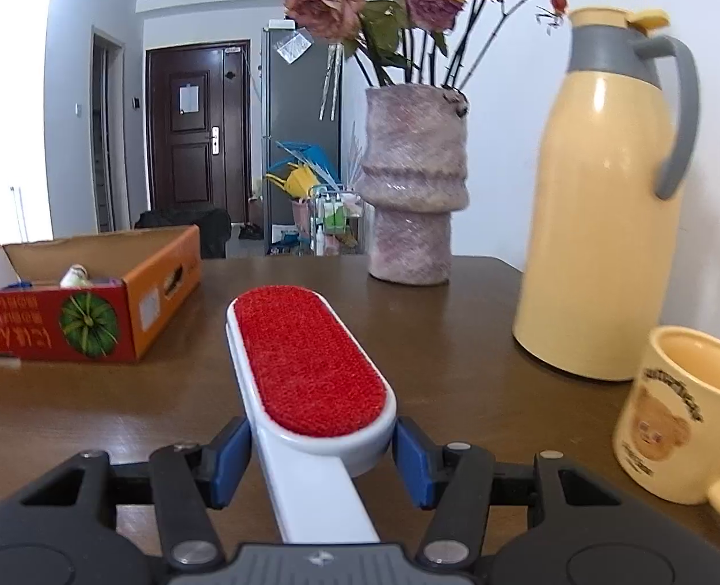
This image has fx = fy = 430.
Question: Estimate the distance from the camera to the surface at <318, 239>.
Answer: 2.05 metres

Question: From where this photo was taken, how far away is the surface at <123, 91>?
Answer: 3.39 metres

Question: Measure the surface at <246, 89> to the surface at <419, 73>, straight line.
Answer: 4.44 metres

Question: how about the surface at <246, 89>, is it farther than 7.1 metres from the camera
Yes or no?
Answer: no

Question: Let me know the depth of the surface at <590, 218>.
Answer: 0.29 metres

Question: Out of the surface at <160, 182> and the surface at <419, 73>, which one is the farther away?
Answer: the surface at <160, 182>

